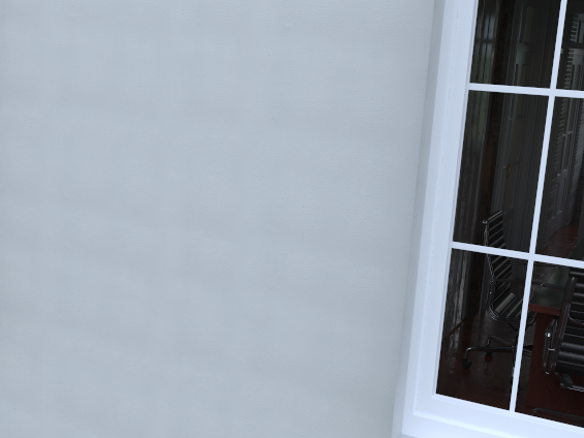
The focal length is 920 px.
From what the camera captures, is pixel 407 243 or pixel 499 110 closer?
pixel 407 243

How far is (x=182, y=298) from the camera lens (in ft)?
12.7

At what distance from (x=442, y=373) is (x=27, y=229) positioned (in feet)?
10.0

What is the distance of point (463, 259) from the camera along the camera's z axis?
697cm

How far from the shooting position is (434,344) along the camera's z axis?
3.30 metres

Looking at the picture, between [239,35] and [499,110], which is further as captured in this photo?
[499,110]

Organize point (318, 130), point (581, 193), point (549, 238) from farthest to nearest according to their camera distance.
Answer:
point (581, 193) > point (549, 238) > point (318, 130)

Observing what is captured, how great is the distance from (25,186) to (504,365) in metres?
3.63

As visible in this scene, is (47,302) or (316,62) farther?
(47,302)

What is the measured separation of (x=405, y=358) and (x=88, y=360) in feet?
5.18

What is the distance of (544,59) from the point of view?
8425mm

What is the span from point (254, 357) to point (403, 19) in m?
1.47

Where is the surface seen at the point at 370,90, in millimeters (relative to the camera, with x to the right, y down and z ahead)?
(285, -471, 3390)

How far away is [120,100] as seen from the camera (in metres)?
3.85

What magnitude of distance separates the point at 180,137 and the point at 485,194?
3965 mm

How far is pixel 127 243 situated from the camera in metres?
3.94

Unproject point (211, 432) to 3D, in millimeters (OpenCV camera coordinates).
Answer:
(-346, 916, 3902)

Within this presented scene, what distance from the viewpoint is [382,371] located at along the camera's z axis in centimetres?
353

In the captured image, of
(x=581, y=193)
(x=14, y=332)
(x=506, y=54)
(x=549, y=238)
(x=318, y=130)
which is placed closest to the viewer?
(x=318, y=130)

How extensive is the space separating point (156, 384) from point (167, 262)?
0.56 meters

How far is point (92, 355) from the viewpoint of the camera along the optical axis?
4.11 meters

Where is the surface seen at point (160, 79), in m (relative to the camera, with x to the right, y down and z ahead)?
(-0.54, -0.58, 3.75)

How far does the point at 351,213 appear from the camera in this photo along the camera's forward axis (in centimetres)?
349
